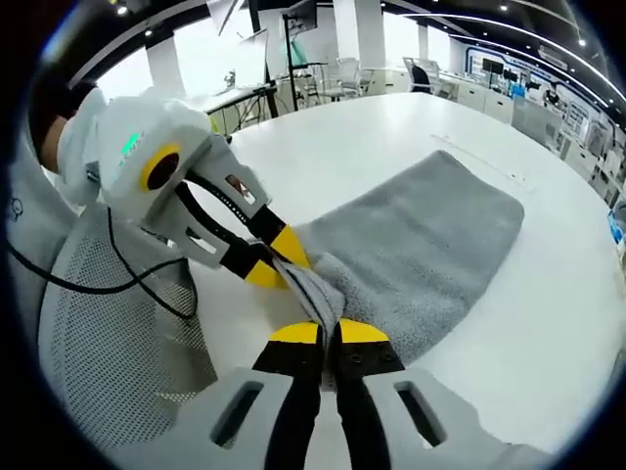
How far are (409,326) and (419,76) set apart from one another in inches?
104.26

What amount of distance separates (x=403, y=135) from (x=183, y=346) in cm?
55.3

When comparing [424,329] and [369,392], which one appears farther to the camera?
[424,329]

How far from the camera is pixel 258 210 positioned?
14.9 centimetres

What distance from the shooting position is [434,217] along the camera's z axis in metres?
0.223

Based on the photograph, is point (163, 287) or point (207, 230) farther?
point (163, 287)

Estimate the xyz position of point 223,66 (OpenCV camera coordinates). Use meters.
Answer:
(-1.884, -3.065, 2.636)

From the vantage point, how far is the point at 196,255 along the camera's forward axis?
0.132 meters

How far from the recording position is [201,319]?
0.597ft

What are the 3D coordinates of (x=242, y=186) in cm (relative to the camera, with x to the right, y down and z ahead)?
(-6.1, -3.2, 14.4)

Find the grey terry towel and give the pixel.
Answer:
(421, 245)

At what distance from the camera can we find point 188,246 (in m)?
0.128

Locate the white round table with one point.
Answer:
[548,323]

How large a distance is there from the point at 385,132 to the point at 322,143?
0.522 feet

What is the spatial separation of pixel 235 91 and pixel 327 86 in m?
2.631

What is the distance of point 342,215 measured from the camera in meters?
0.248

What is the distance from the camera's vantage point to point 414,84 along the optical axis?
1710mm

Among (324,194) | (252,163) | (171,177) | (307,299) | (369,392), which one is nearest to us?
(369,392)

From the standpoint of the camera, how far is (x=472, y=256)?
0.597ft
